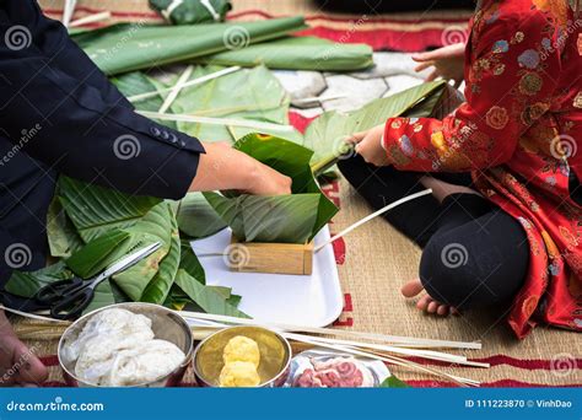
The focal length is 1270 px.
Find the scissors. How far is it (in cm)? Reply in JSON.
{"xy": [82, 289], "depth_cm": 193.4}
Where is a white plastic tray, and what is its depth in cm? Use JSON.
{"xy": [279, 286], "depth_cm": 206.8}
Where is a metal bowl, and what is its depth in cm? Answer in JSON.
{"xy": [161, 332], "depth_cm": 180.6}
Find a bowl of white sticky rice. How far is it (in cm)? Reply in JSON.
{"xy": [127, 348], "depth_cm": 174.2}
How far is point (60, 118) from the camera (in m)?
1.908
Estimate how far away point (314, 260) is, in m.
2.125
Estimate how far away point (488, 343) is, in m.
1.984
